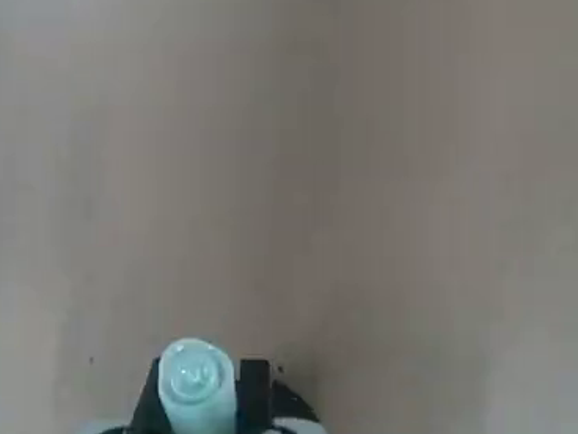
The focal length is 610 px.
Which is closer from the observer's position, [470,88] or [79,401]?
[79,401]

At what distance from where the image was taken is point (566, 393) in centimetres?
32.5

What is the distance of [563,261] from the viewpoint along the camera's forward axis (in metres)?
0.34

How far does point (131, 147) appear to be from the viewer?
0.35m

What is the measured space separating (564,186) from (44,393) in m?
0.30

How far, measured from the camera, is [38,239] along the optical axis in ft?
1.12

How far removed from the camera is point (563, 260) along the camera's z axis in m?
0.34

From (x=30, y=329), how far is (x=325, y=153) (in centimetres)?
19.2

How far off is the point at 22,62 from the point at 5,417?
20.6 cm

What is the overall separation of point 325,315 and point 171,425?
20.8 cm

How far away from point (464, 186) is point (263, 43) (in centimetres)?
14.2

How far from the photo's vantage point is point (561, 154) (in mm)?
344

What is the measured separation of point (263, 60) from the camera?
0.35 m

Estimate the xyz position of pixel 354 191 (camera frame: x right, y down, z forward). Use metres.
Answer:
(0.036, -0.015, 0.342)

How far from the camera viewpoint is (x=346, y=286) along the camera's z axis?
1.097ft

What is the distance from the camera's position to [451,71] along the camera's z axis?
1.154 ft

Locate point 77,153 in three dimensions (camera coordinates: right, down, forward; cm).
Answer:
(-12.4, -3.7, 34.8)

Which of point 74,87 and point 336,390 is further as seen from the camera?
point 74,87

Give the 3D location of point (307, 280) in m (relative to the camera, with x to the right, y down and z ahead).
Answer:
(0.009, 0.034, 0.335)

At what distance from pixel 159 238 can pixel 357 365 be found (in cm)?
12.7

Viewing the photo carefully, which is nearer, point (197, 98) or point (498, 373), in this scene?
point (498, 373)
